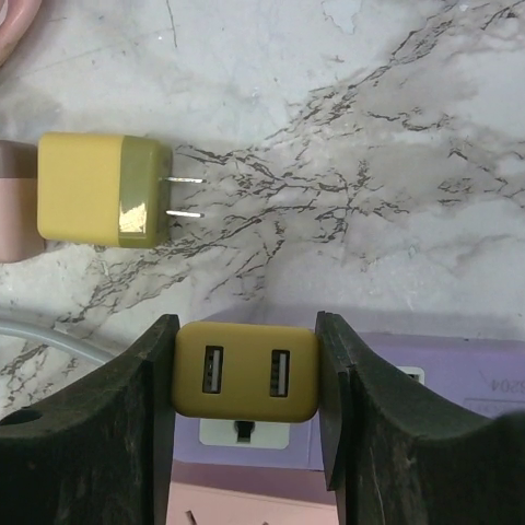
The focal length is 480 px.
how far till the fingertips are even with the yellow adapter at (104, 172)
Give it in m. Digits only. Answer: 0.054
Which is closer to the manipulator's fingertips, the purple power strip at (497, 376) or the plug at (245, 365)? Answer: plug
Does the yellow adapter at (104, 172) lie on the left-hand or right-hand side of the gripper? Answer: left
